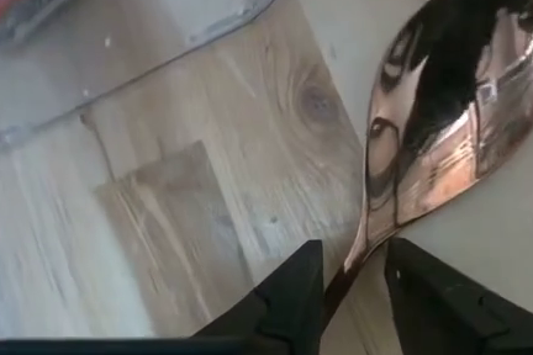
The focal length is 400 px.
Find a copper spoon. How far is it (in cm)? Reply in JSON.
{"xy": [458, 85], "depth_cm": 9.1}
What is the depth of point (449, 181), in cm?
9.3
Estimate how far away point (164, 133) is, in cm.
11.3
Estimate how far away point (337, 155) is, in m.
0.103
